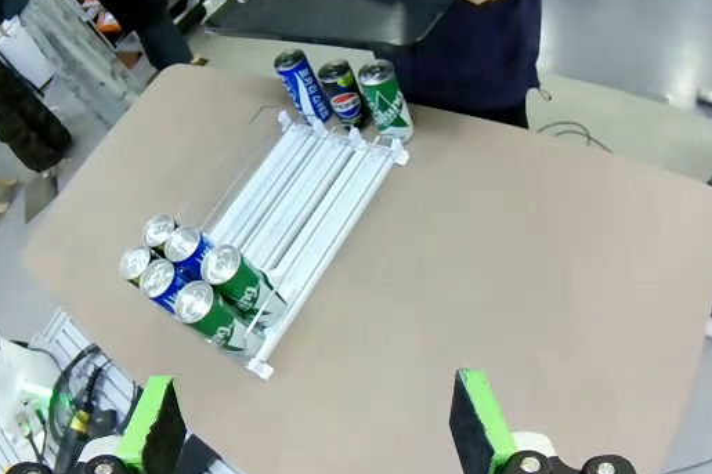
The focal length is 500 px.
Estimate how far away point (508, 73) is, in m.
0.83
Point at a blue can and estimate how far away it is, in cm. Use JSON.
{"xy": [185, 248], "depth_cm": 59.6}
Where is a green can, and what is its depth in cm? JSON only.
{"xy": [235, 278], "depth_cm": 55.7}
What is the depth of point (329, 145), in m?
0.80
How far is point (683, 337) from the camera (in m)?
0.46
